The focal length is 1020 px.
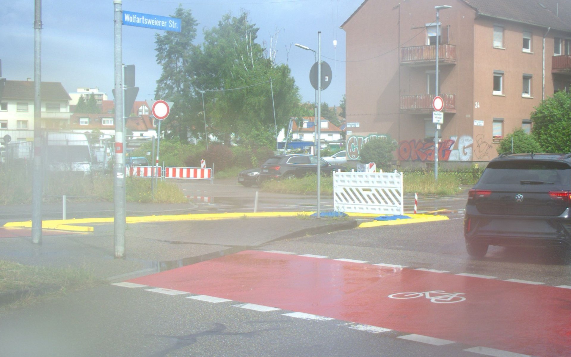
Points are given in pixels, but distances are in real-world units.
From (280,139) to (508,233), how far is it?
58522mm

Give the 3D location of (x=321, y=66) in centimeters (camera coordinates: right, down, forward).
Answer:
(77, -217, 2054)

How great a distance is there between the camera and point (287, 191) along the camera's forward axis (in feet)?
139

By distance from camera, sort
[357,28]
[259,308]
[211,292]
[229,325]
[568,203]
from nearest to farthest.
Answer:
[229,325] < [259,308] < [211,292] < [568,203] < [357,28]

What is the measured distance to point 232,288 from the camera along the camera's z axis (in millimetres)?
11358

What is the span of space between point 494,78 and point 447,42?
5.43 m

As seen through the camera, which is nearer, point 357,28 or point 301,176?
point 301,176

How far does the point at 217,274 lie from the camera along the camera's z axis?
12.8 metres

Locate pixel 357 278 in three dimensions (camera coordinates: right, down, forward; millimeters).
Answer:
(911, 1265, 12587)

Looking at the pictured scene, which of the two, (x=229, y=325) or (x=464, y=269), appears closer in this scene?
(x=229, y=325)

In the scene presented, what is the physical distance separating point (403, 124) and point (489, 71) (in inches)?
249

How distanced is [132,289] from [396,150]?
46.0 metres

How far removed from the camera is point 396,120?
2444 inches

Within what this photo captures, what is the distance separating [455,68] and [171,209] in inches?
1400

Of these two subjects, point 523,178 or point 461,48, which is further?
point 461,48

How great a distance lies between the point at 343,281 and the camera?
12477 mm

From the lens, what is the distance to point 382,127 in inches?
2471

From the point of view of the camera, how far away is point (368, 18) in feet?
208

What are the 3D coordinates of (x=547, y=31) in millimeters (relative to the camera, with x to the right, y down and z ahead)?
(16366, -8858, 63146)

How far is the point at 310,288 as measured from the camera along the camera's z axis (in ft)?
37.1

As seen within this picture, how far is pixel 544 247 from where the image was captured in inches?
537

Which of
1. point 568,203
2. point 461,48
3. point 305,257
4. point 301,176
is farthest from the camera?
point 461,48

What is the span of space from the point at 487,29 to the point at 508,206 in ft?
150
